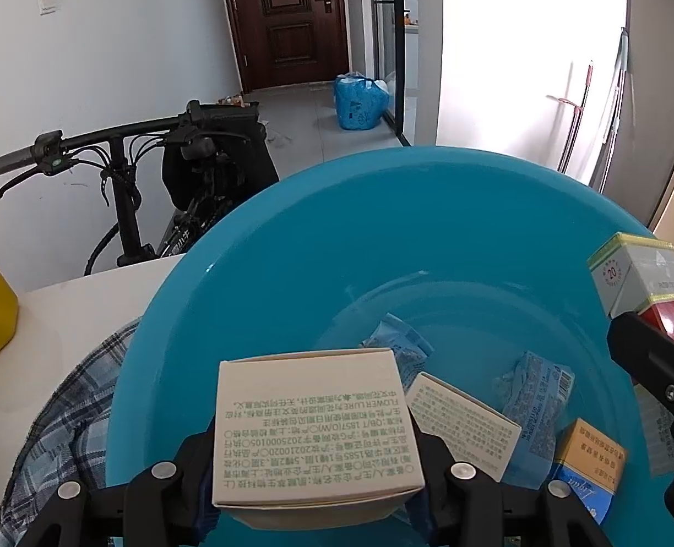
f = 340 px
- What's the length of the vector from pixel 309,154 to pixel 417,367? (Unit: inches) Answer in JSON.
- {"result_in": 83.0}
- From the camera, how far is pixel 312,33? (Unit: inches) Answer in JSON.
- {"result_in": 119.7}
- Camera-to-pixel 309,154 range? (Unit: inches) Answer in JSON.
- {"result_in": 83.3}
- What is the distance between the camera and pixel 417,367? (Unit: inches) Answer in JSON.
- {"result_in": 7.7}
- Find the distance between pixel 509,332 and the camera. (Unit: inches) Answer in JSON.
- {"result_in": 8.7}
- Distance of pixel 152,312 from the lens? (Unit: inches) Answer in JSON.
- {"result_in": 5.4}
